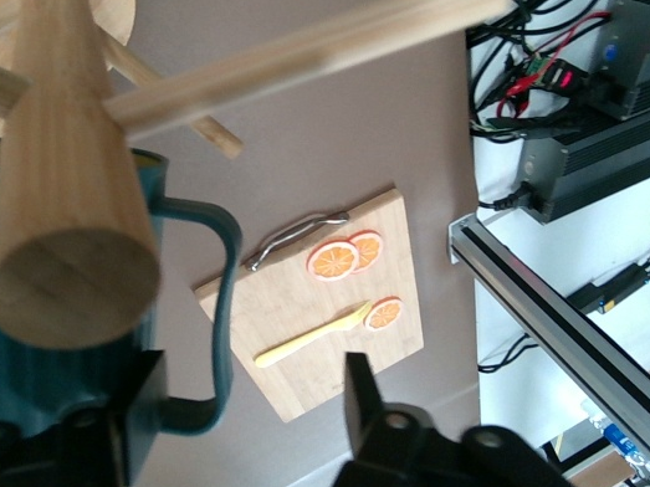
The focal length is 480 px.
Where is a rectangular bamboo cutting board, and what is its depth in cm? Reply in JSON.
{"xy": [281, 301], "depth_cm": 53.0}
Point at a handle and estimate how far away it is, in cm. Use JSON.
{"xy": [184, 416], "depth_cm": 15.1}
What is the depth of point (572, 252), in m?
0.789
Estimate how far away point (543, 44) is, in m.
0.478
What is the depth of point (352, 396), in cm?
13.6
